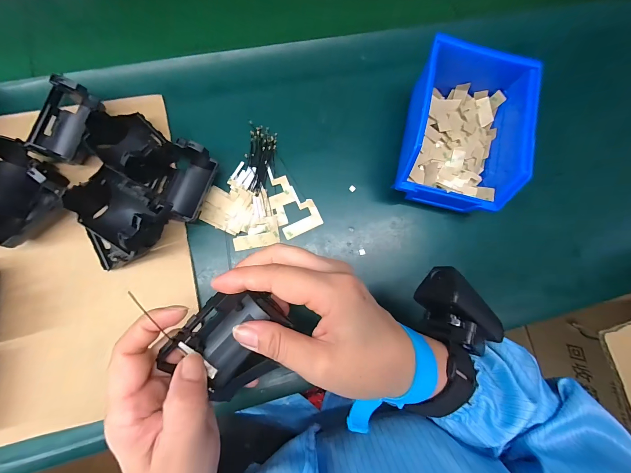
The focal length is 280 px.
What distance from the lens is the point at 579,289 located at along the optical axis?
0.304 meters

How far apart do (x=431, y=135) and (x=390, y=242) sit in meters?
0.122

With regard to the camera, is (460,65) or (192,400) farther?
(460,65)

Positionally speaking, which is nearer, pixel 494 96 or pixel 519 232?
pixel 494 96

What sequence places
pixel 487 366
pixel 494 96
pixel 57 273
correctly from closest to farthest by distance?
pixel 487 366
pixel 57 273
pixel 494 96

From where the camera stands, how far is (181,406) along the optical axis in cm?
14.6

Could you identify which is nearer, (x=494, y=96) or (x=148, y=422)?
(x=148, y=422)

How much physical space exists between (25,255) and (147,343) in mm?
208

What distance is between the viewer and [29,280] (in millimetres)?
264

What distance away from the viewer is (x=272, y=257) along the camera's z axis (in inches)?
6.97

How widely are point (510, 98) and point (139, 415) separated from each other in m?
0.403

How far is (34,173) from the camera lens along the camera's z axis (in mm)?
236

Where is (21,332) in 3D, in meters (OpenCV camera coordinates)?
(-0.266, 0.087, 0.257)

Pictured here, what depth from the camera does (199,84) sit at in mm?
308

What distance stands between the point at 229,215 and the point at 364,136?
0.168m

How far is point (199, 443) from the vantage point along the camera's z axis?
14.9 cm

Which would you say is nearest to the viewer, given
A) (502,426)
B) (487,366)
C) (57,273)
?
(502,426)

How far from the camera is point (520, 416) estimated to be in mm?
183

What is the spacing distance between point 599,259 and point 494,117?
0.212m

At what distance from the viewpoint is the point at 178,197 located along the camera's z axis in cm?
27.4

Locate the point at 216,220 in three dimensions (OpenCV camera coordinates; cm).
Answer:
(-9.9, -1.6, 28.4)

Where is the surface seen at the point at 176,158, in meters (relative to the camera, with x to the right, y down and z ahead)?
(-0.141, -0.079, 0.288)

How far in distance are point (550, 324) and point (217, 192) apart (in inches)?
21.54
